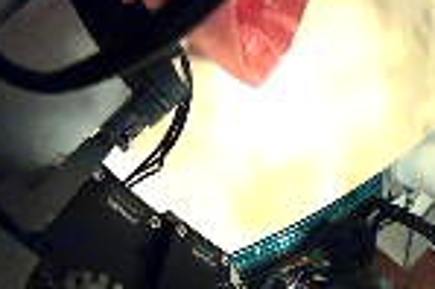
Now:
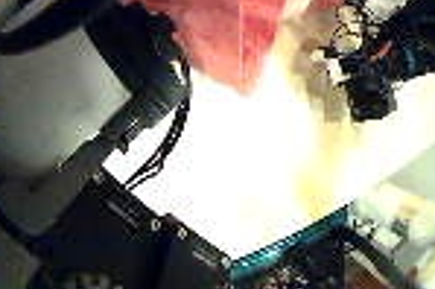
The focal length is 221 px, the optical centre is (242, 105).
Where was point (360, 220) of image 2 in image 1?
[396, 190]
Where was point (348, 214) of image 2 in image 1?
[383, 184]
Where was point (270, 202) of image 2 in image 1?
[293, 161]
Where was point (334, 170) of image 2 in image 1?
[375, 118]
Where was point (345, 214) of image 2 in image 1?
[376, 186]
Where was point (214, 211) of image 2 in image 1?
[211, 174]
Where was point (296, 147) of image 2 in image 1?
[330, 77]
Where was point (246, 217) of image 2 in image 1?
[259, 183]
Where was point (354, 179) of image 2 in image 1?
[396, 133]
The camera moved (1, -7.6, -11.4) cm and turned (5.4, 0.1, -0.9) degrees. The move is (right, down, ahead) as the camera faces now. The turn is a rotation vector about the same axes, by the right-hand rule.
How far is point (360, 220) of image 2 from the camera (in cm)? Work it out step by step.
Match in image 1: (396, 190)
Lens distortion: too large to triangulate
Depth ≈ 48.7 cm
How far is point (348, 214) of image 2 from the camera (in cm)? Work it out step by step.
Match in image 1: (383, 184)
Lens distortion: too large to triangulate
Depth ≈ 47.5 cm
